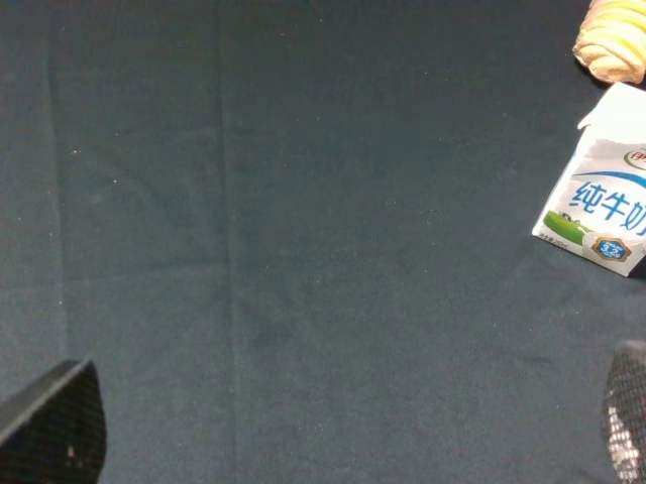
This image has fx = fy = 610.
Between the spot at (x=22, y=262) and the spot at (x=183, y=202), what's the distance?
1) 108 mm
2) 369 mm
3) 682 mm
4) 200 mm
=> 1
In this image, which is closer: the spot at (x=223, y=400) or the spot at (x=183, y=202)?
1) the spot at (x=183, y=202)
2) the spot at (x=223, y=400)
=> 2
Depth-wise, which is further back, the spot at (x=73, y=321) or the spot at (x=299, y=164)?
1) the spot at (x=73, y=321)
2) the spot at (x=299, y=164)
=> 2
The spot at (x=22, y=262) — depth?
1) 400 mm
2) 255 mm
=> 1
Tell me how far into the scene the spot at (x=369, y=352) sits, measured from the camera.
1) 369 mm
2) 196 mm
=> 1
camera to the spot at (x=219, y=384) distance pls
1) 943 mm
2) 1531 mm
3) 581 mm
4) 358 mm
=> 4
